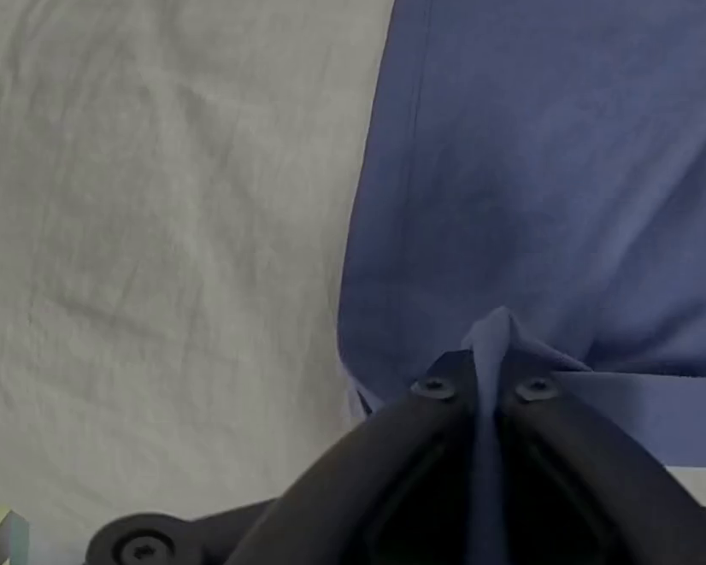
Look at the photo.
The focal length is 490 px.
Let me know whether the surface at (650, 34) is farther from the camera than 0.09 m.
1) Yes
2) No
1)
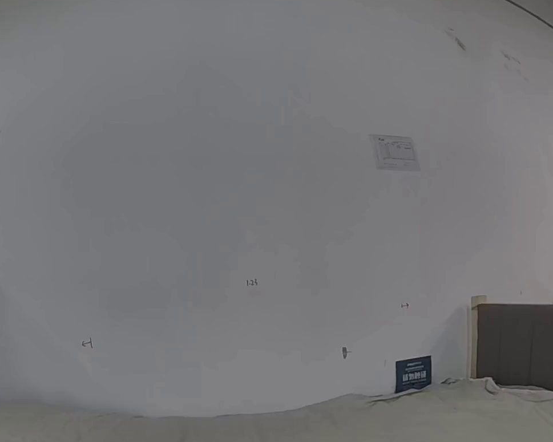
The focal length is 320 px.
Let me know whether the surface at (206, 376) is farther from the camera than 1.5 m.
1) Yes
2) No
2)
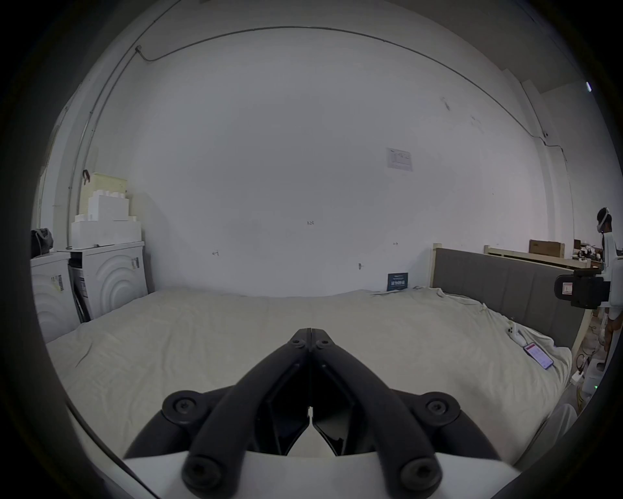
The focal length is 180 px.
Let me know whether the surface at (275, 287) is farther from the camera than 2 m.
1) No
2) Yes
1)
